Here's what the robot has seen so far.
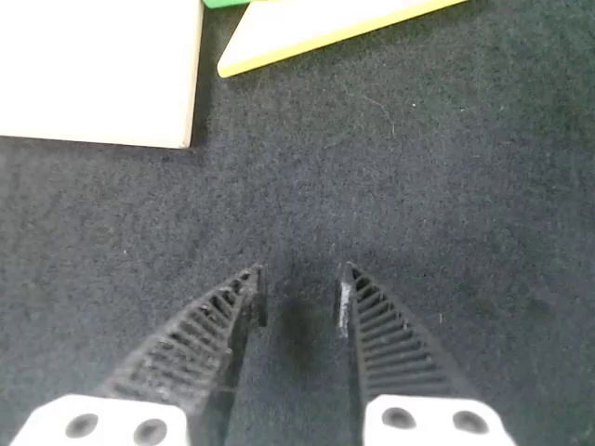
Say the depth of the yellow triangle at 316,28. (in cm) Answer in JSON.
{"estimate_cm": 14.5}
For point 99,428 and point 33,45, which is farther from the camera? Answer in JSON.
{"estimate": "point 33,45"}
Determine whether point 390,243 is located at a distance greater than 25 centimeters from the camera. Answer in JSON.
{"estimate": false}
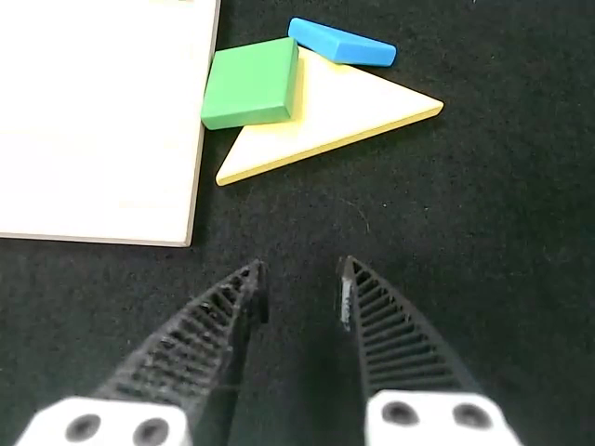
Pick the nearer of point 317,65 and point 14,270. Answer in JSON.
{"estimate": "point 14,270"}
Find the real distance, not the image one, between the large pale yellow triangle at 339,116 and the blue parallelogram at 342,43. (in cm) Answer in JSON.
{"estimate_cm": 3.0}
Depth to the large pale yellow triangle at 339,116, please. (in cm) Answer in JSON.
{"estimate_cm": 17.5}
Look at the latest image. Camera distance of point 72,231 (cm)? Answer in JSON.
{"estimate_cm": 15.5}
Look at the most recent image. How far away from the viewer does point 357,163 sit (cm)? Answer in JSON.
{"estimate_cm": 17.5}
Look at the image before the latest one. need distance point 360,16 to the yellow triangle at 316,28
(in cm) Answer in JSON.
{"estimate_cm": 1.6}
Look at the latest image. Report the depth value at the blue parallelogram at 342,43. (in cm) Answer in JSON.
{"estimate_cm": 17.3}
